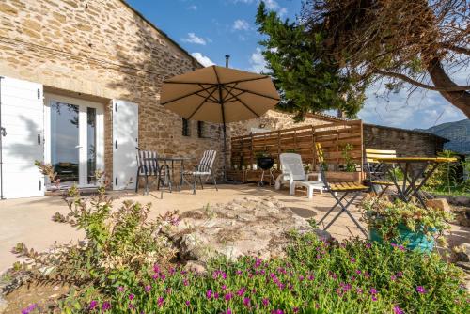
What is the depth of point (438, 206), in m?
3.387
